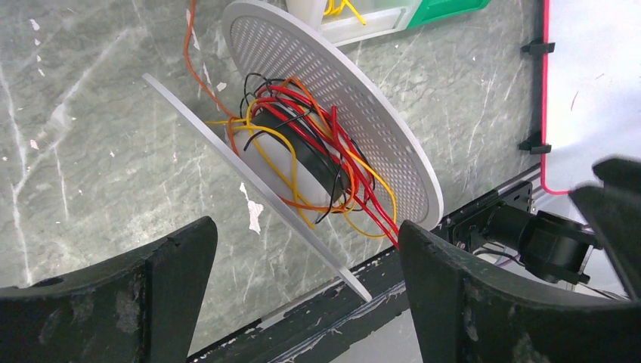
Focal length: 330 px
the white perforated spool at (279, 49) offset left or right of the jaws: left: 1.7 cm
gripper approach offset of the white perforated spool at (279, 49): 9.0 cm
